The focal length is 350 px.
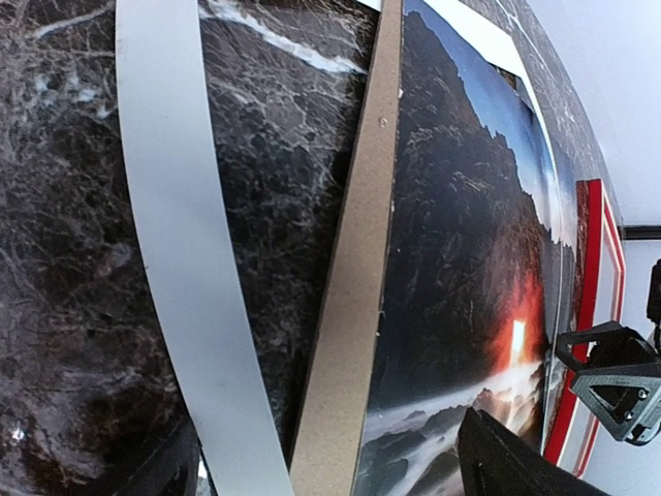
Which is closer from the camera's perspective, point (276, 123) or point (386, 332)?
point (276, 123)

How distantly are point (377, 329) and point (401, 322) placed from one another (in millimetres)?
14

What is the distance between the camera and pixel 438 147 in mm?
158

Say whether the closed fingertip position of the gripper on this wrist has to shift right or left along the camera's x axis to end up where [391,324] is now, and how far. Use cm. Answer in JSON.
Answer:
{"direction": "right", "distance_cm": 2.6}

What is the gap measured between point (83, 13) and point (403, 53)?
0.133 meters

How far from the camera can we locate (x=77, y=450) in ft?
0.246

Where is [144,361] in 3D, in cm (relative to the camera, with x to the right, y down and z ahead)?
(-5.1, 3.2, 9.0)

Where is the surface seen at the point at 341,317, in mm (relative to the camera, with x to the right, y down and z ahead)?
(7, 24, 125)

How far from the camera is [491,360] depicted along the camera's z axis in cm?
19.4

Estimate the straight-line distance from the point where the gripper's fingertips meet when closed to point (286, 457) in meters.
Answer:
0.034

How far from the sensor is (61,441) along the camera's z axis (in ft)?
0.238

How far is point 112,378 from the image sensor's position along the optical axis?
8.4cm

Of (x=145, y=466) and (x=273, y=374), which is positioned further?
(x=273, y=374)

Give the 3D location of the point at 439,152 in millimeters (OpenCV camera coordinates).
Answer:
(56, -46, 159)

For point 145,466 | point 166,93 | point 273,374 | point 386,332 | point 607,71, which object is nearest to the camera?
point 145,466

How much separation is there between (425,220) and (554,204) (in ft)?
0.660

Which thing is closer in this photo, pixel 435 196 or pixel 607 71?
pixel 435 196

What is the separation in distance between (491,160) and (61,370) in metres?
0.225

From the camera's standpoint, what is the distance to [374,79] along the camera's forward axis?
0.441 ft

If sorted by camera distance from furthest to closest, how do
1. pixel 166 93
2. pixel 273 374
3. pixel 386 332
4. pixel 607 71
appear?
pixel 607 71, pixel 386 332, pixel 273 374, pixel 166 93

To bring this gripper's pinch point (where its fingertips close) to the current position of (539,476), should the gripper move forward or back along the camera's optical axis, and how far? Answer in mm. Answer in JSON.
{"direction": "back", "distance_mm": 40}

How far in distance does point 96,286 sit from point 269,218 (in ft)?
0.189

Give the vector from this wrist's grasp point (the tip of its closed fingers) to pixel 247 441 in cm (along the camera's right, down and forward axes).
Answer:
(-2.7, 1.1, 1.3)

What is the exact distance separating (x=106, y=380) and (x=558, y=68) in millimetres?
517

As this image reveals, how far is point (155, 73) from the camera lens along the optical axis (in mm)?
91

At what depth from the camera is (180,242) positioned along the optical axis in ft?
0.318

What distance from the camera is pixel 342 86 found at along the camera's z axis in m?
0.132
